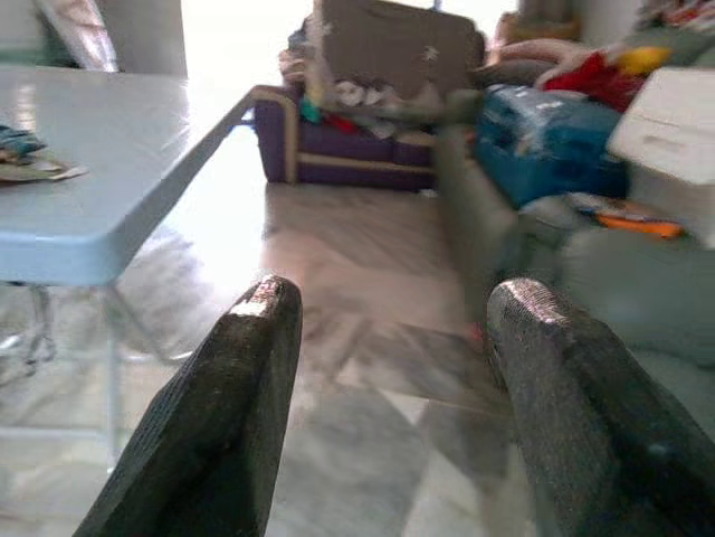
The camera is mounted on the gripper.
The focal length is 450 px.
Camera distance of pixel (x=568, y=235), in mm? Somewhere near 898 millimeters.
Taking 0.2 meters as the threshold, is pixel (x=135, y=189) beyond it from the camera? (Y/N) Y
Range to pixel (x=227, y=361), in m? Estimated at 0.065 meters.
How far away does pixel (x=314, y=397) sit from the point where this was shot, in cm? I'd estimate 114.9 centimeters.
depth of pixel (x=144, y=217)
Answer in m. The depth is 0.415 meters.
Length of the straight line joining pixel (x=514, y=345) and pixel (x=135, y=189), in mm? It's about 418 millimeters.
